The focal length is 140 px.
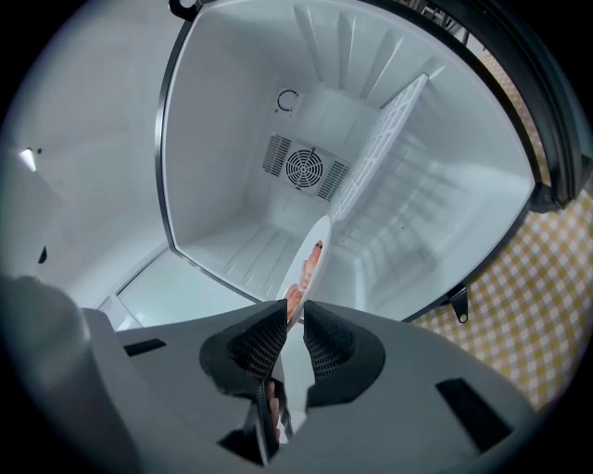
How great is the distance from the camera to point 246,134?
9.75 inches

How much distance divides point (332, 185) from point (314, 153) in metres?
0.079

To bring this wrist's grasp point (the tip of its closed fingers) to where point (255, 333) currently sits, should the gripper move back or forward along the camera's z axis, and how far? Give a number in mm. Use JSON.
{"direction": "back", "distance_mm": 43}

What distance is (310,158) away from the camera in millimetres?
272

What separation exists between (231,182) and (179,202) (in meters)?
0.130

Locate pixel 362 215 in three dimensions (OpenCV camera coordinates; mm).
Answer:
(157, -45, 312)

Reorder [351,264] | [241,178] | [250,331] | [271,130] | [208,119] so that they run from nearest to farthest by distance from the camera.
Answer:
[250,331]
[208,119]
[271,130]
[241,178]
[351,264]

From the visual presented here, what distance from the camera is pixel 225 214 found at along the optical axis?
1.035 feet

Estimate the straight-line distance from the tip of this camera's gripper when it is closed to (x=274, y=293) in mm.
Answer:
150

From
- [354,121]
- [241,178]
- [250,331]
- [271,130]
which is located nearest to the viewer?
[250,331]

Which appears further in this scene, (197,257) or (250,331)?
(197,257)

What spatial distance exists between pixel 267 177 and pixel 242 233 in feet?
0.489

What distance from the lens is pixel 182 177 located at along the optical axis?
0.168 meters

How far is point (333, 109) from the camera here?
0.211 metres

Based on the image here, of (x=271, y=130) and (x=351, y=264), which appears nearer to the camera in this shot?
(x=271, y=130)

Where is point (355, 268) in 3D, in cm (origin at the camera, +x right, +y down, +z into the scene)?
(16.2, 9.6, 36.3)

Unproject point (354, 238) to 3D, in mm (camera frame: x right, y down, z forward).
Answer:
(151, 11, 349)

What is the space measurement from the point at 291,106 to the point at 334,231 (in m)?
0.306

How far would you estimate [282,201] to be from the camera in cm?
34.7

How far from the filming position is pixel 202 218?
24.9cm

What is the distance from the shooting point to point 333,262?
14.08 inches

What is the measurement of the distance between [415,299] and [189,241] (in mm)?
409

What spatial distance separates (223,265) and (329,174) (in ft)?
0.926

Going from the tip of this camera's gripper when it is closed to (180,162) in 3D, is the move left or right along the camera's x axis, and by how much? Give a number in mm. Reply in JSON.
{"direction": "left", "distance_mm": 157}

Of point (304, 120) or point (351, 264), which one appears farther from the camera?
point (351, 264)

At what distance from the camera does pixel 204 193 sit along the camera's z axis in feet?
0.748

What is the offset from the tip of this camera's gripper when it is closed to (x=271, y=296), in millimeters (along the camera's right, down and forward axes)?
(-37, 59, 128)
